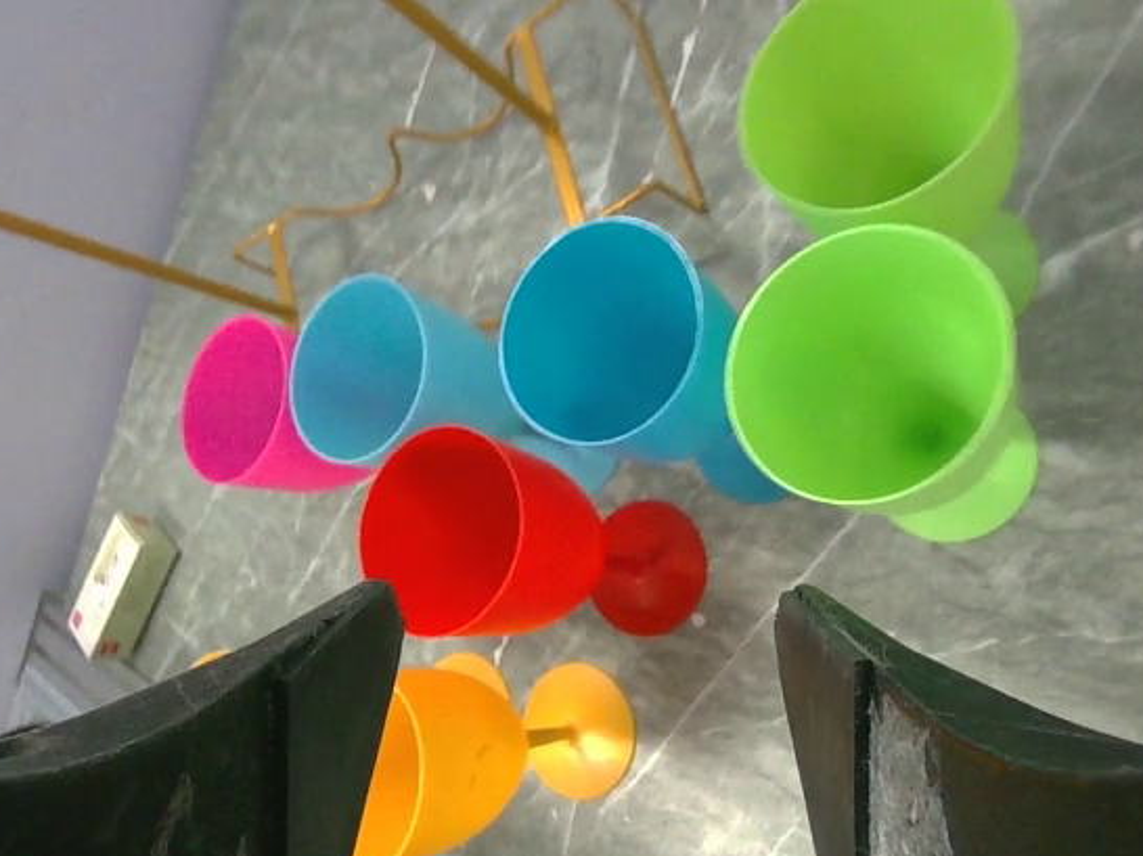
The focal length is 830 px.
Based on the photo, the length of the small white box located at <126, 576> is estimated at 120 millimetres.
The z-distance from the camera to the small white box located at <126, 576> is 655 millimetres.
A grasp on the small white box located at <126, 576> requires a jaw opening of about 58 millimetres.
